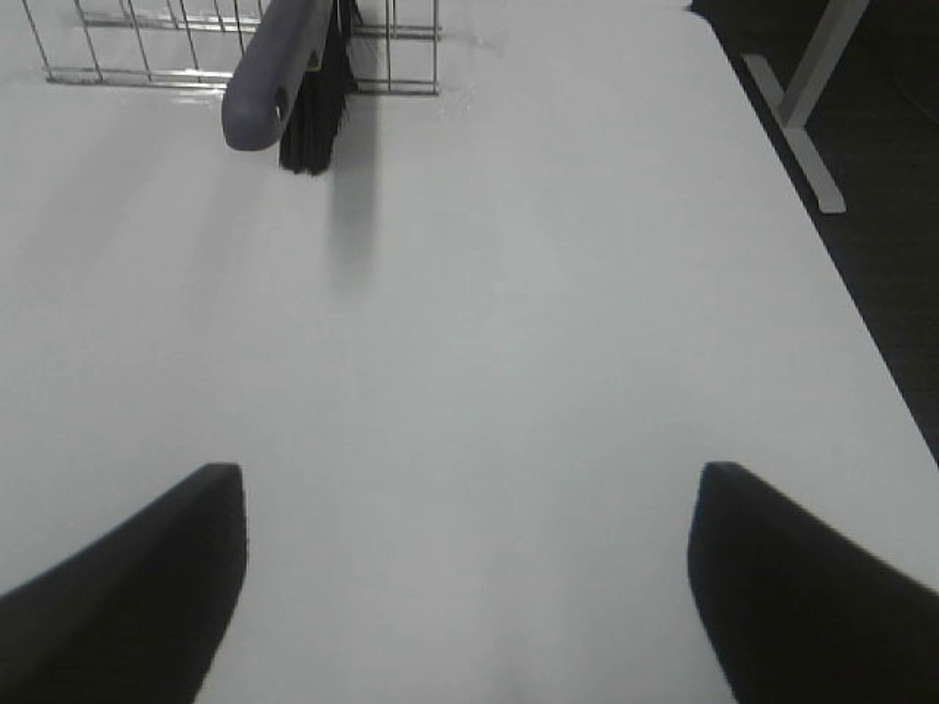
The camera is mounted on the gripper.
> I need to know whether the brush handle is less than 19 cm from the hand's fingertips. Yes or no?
no
